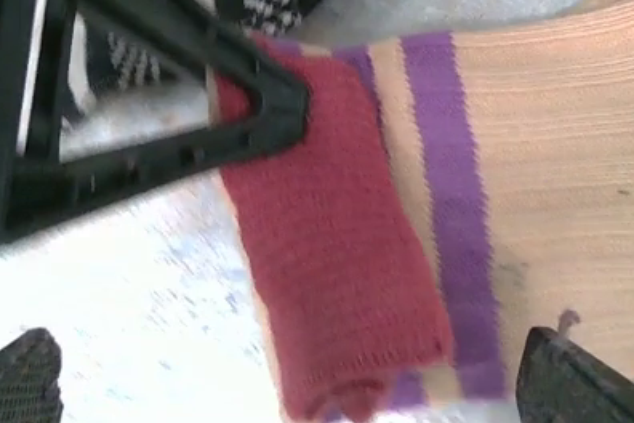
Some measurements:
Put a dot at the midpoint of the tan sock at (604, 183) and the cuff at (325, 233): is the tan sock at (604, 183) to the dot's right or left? Right.
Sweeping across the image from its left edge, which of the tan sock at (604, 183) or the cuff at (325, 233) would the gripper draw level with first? The cuff.
